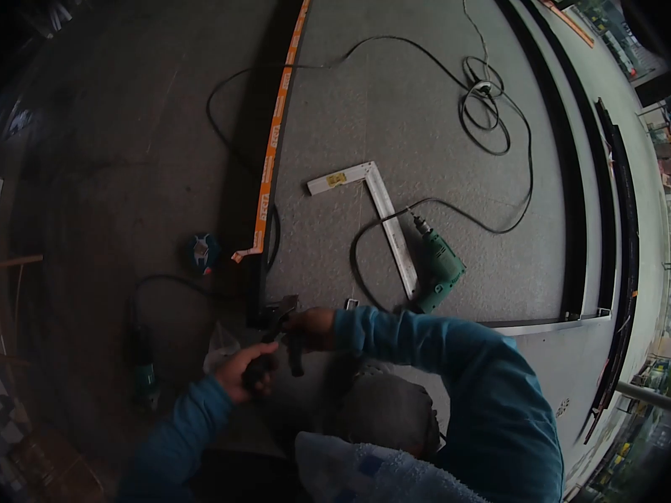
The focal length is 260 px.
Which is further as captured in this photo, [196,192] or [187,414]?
[196,192]

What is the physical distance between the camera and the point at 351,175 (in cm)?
59.3

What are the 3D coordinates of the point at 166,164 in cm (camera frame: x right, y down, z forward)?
(-45.0, -23.8, 55.2)

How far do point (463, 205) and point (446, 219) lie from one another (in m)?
0.073

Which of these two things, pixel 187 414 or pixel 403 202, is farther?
pixel 403 202

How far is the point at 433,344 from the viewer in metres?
0.320

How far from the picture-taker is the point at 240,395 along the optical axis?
0.310 m

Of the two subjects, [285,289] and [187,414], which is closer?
[187,414]

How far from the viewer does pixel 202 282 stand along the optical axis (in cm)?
54.0

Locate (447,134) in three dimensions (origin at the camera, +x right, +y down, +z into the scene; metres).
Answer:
(0.332, -0.342, 0.646)

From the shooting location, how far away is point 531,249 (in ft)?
2.219

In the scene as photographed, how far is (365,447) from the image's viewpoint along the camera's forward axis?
7.32 inches

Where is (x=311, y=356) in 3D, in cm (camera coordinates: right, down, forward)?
(-5.7, 25.3, 58.4)

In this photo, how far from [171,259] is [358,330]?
18.93 inches

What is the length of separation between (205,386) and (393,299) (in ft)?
1.516

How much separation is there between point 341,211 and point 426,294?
0.288 meters

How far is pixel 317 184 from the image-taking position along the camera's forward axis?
586 mm

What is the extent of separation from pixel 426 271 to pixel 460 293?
140mm

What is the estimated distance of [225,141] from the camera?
569 millimetres

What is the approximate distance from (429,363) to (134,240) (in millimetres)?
720

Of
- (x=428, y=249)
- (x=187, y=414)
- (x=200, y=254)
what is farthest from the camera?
(x=428, y=249)

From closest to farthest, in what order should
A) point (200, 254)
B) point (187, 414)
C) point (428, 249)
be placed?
point (187, 414), point (200, 254), point (428, 249)

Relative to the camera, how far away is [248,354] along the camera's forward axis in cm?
34.2
